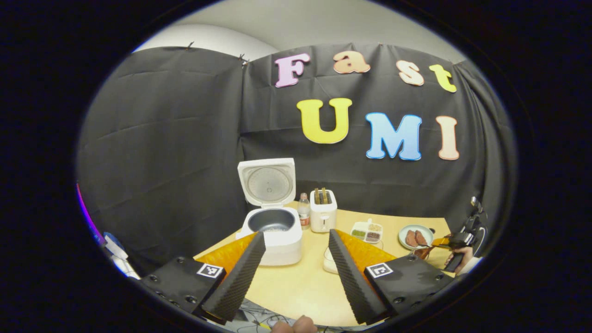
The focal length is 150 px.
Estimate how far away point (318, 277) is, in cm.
41.7
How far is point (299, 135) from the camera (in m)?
1.017
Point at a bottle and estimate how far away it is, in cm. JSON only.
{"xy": [303, 209], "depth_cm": 74.1}
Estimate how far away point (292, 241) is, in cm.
45.6
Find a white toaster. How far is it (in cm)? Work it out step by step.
Location: (323, 212)
Edge pixels: (310, 211), (336, 210)
Apparent size = sqrt((336 - 310)^2 + (211 - 210)^2) = 26 px
Real size ≈ 12.7 cm
Distance = focal length * real size / apparent size = 150 * 12.7 / 26 = 73.3 cm
